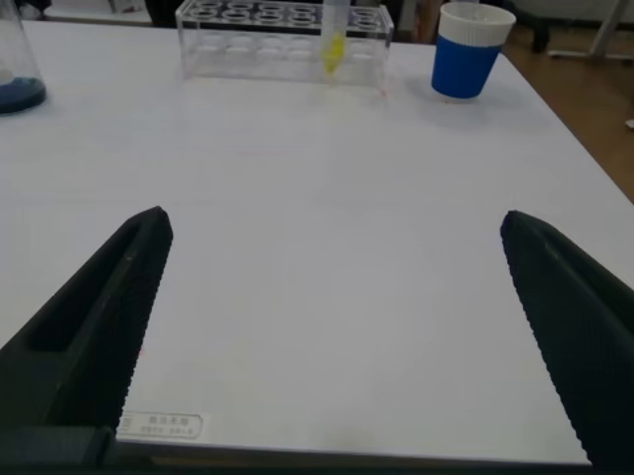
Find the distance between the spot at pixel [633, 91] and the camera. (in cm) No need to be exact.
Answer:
244
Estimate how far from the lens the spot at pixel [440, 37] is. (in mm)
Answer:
477
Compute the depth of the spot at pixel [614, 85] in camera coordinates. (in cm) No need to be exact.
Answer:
249
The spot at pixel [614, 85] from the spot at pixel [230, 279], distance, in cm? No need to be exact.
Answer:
297
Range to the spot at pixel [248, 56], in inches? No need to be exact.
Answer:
20
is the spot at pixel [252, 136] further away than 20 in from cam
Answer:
no
